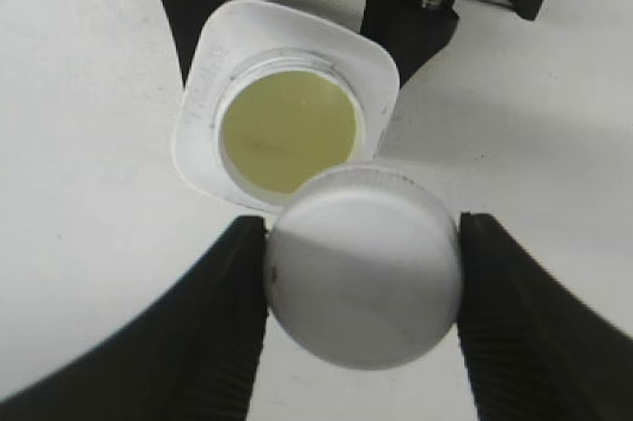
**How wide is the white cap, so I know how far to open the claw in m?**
Roughly 0.037 m

